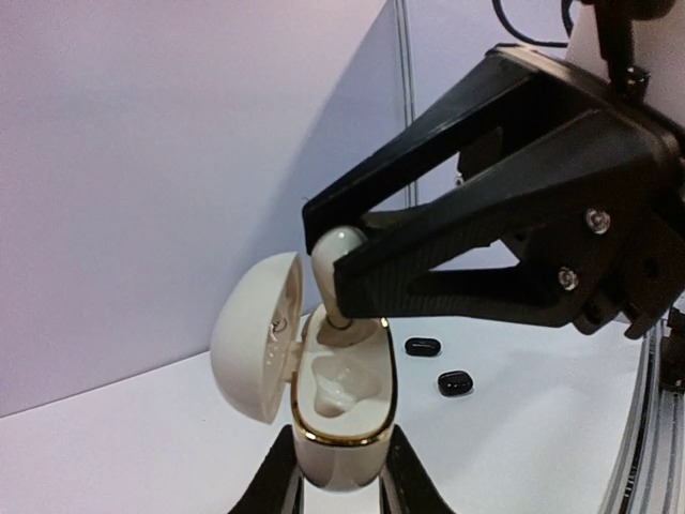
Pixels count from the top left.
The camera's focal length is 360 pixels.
Based on this photo, what's the distance between the surface at column 138, row 484 and the surface at column 556, row 301?
A. 0.912m B. 0.261m C. 0.488m
C.

Depth reading at the surface at column 170, row 459?
A. 0.710m B. 0.394m C. 0.219m
B.

Determine whether the surface at column 415, row 311 is positioned farther from the camera than the surface at column 69, row 114.
A. No B. Yes
A.

Now find how far the surface at column 170, row 459 is from the surface at column 241, row 375.
A. 0.462m B. 0.247m
A.

Of the surface at column 138, row 484 and the surface at column 241, row 375, which lies nearer to the camera?
A. the surface at column 138, row 484 B. the surface at column 241, row 375
B.

What is the depth value of the surface at column 104, row 448?
A. 0.397m B. 0.863m
A.

Give me the range from the camera to the surface at column 556, row 301.
A. 0.667m B. 0.171m C. 0.338m D. 0.087m
D.

Work out how far the surface at column 69, row 114 is from the surface at column 415, row 311.
A. 2.520m B. 1.593m C. 0.636m D. 1.006m
C.

